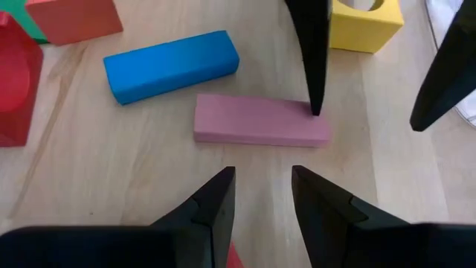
(1) How far does the yellow block at pixel (369, 21) sit from the gripper fingertips in millimeters?
Solution: 129
(2) In this wrist-cam shot, is the orange-red block at pixel (74, 18) on the left or the right side of the fingers?
Solution: left
(3) Along the approach direction, how far is the blue block at pixel (171, 66) past the fingertips in millimeters?
Solution: 46
(4) Distance from the jaw tips to the flat pink block at pixel (259, 122) along the approach axis in millimeters?
Solution: 33
(5) to point at the red arch how must the gripper move in left right and up down
(in millimeters)
Solution: left by 127, up by 37
(6) which direction should the robot hand go, and how much, to face the blue block at pixel (171, 66) straight on
(in millimeters)
Solution: left by 50, up by 44
(7) Is the flat pink block at pixel (259, 122) within 30 mm of the gripper's line of approach? Reply YES or NO.
Solution: YES
